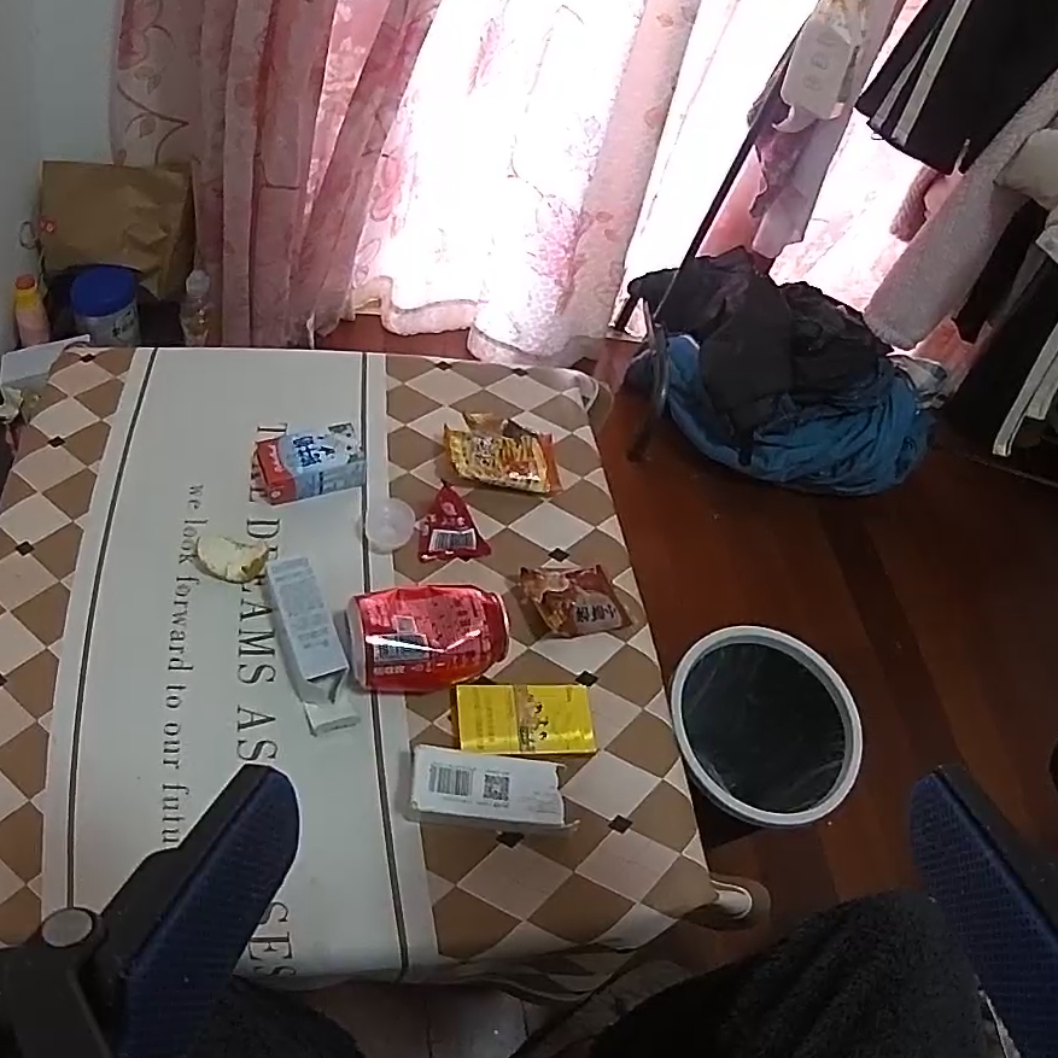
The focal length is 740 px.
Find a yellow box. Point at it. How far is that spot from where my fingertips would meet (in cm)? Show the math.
Where the fingertips would meet: pixel (600, 742), depth ≈ 13.1 cm
Yellow box: pixel (497, 717), depth ≈ 51.7 cm
Ahead = object depth − fingertip depth = 51.7 − 13.1 = 38.6 cm
Right of the fingertips ≈ -7.4 cm
Down from the fingertips ≈ 8.5 cm
Straight-line distance = √(ahead² + right² + down²) = √(38.6² + (-7.4)² + 8.5²) = 40.2 cm
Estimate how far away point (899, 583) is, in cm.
142.5
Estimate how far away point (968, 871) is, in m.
0.09
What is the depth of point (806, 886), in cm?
98.4
